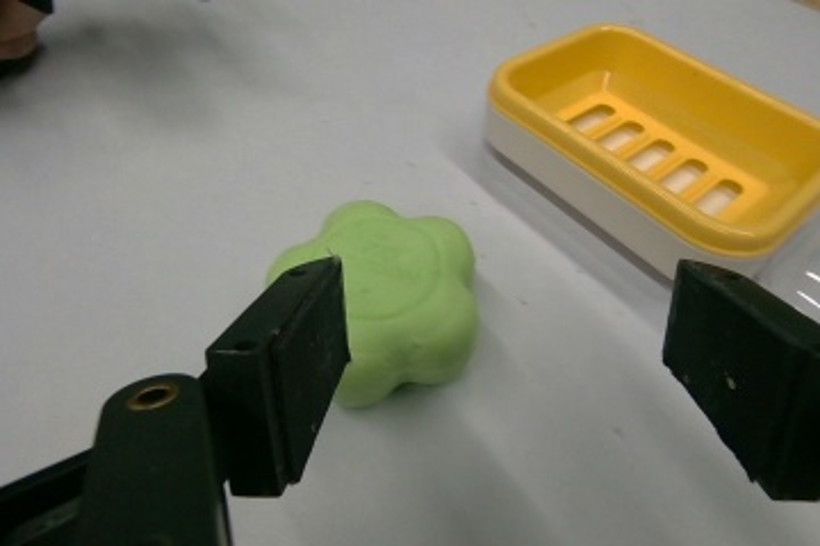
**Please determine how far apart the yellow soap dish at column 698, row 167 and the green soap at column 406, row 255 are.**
approx. 14.8 centimetres

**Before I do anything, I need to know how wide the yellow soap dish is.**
approx. 12.6 centimetres

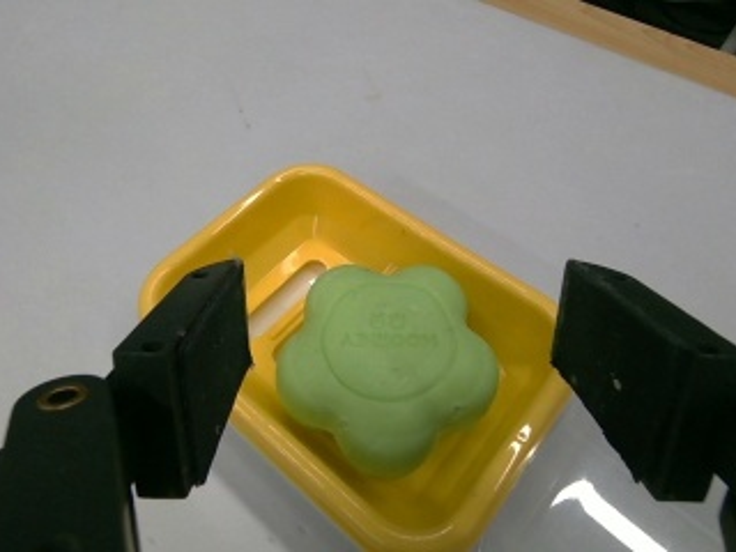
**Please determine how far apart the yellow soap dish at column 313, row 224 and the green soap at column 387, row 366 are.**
approx. 8.6 centimetres

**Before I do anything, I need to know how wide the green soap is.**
approx. 6.0 centimetres

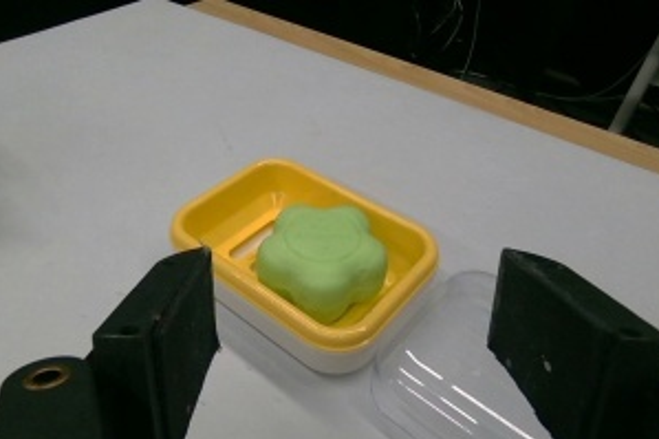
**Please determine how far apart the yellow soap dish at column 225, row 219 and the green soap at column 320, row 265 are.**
approx. 8.7 centimetres

